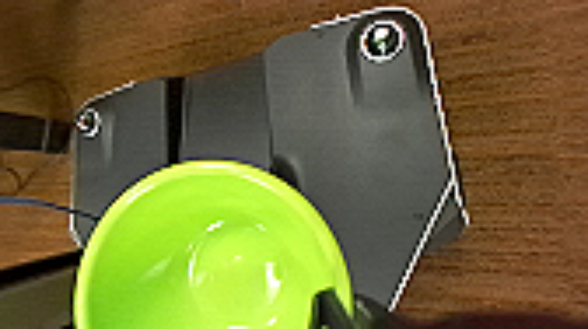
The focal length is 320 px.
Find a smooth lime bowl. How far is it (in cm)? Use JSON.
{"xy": [211, 257], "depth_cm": 16.7}
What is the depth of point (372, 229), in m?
0.394
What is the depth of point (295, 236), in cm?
15.5
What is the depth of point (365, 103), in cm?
42.1
